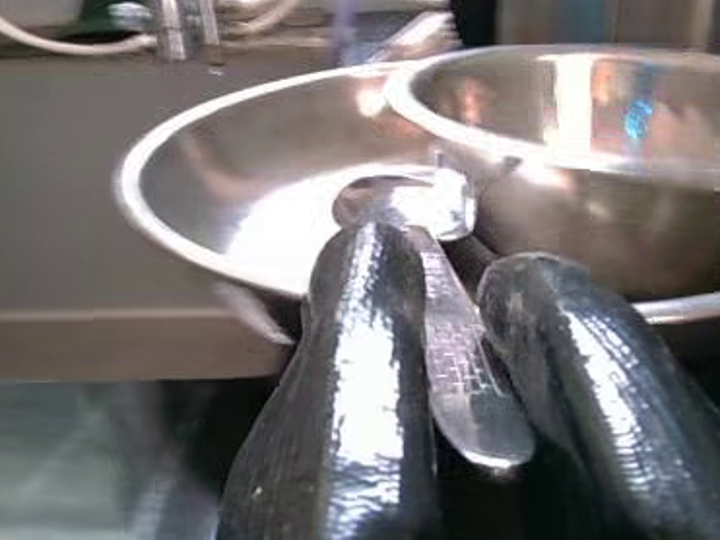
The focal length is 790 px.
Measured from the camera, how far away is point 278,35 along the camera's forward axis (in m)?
0.54

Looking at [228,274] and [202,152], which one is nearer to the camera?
[228,274]

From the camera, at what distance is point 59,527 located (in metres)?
0.13

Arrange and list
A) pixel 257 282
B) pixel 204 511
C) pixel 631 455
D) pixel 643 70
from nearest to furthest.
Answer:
pixel 631 455
pixel 204 511
pixel 257 282
pixel 643 70

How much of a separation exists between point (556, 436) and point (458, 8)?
1.423 feet

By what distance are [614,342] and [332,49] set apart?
0.48 metres

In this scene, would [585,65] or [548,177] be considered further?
[585,65]

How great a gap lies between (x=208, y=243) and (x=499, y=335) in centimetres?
13.4

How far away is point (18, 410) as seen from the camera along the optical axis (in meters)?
0.16

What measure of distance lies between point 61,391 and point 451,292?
0.10m

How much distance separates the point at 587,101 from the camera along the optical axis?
0.759ft

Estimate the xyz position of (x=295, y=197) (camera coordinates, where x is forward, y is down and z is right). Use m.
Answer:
(0.239, -0.023, -0.020)

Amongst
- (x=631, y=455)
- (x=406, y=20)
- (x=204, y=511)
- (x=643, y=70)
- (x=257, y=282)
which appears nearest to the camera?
(x=631, y=455)

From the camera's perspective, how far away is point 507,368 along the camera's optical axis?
3.26 inches

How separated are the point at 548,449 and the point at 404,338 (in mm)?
16

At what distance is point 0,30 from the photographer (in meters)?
0.53

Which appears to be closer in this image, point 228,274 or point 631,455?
point 631,455

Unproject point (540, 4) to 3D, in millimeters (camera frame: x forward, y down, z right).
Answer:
(354, -121, 82)

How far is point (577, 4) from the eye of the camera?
345 millimetres

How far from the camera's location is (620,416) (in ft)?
0.21

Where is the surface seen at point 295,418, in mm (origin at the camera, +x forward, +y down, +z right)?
(63, 12, -5)

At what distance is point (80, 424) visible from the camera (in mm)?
155

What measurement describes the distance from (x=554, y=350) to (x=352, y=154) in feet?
0.63
